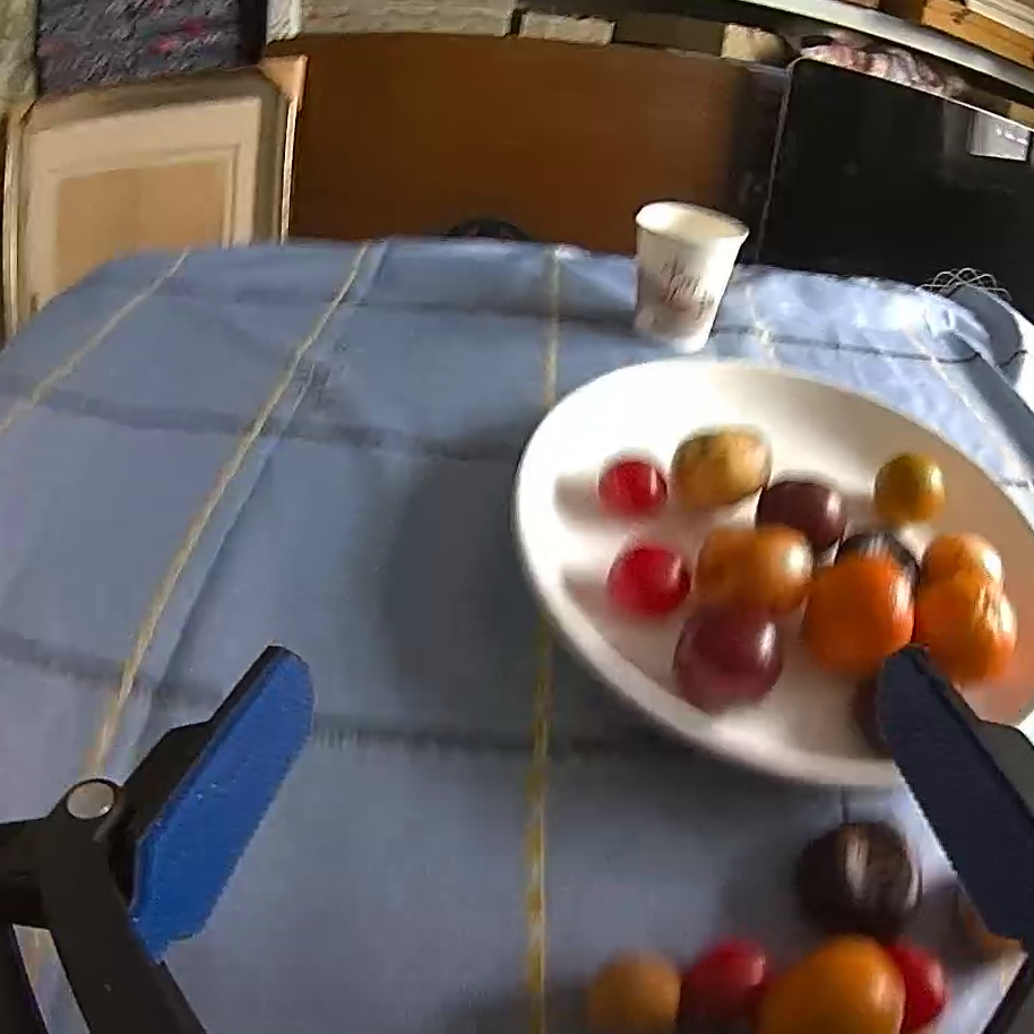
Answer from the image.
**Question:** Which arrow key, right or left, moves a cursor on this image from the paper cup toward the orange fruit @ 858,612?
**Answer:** right

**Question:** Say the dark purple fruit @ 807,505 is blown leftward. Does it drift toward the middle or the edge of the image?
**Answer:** the middle

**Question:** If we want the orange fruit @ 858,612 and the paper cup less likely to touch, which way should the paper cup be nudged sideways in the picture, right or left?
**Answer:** left

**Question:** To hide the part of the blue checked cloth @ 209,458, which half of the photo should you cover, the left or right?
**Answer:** left

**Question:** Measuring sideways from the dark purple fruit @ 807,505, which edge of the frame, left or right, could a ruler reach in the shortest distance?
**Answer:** right

